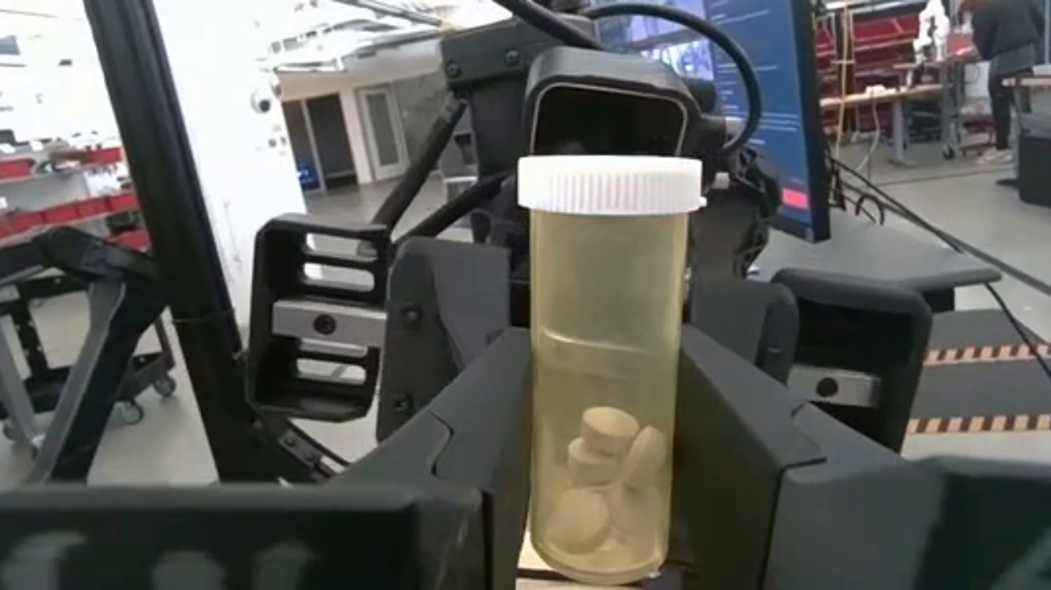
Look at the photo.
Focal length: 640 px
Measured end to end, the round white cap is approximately 2.5cm.
